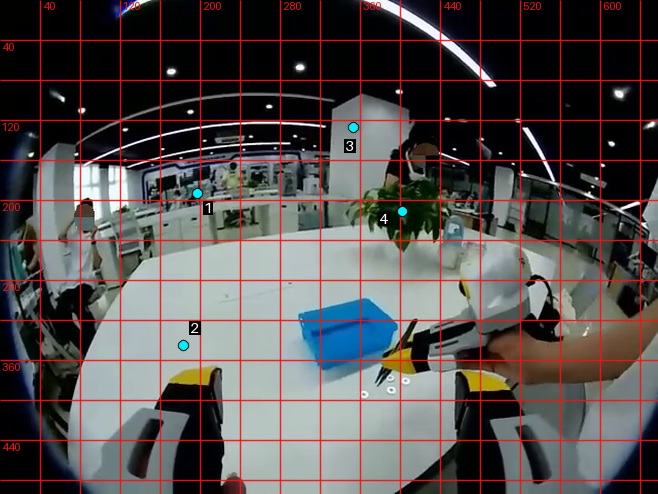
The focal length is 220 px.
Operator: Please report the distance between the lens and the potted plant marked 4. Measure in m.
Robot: ~0.70 metres.
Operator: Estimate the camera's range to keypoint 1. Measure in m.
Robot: ~3.80 metres.
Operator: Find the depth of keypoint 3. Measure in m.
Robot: ~2.75 metres.
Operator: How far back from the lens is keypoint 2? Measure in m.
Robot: ~0.36 metres.
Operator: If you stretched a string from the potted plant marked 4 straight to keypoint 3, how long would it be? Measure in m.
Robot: ~2.77 metres.
